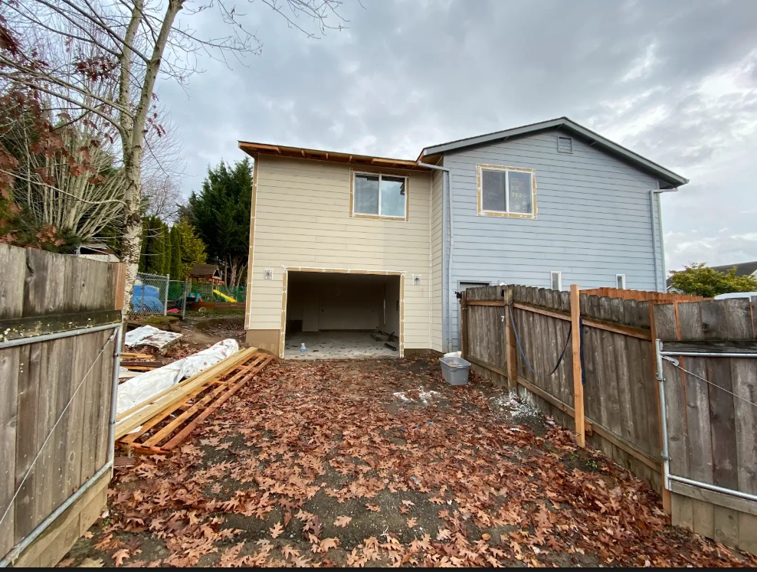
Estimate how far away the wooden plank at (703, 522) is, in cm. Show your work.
Edge pixels: (703, 501), (704, 536)
True size ≈ 28.2 cm
Size in the image = √((704 − 703)² + (536 − 501)²) = 35 px
Focal length ≈ 300 px
Distance from the camera = focal length × true size ÷ size in the image = 300 × 28.2 ÷ 35 = 241.7 cm
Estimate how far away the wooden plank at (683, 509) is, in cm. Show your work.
Edge pixels: (682, 495), (682, 528)
True size ≈ 27.8 cm
Size in the image = 528 − 495 = 33 px
Distance from the camera = focal length × true size ÷ size in the image = 300 × 27.8 ÷ 33 = 252.7 cm
